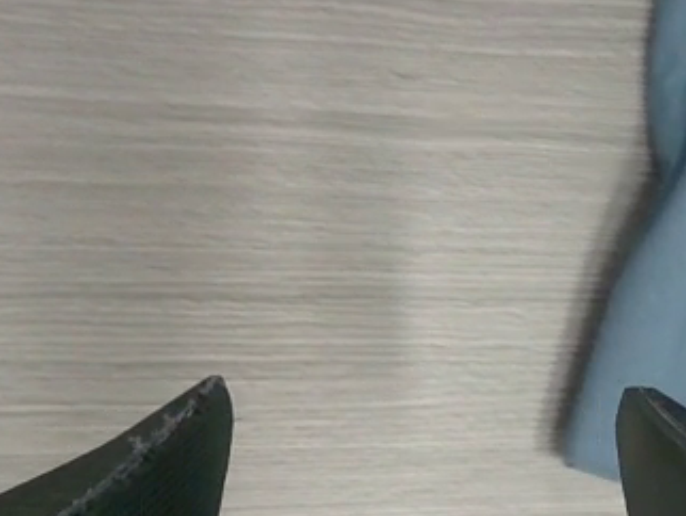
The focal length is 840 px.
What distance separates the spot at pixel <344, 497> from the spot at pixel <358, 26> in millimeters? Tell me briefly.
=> The spot at pixel <344, 497> and the spot at pixel <358, 26> are 180 mm apart.
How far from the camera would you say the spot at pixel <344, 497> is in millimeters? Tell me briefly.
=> The depth of the spot at pixel <344, 497> is 324 mm.
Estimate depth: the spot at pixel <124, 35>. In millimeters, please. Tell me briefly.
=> The spot at pixel <124, 35> appears at a camera distance of 315 mm.
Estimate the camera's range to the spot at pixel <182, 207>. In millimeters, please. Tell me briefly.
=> The spot at pixel <182, 207> has a depth from the camera of 318 mm.
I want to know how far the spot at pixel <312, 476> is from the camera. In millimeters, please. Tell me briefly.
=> In camera coordinates, the spot at pixel <312, 476> has a depth of 323 mm.
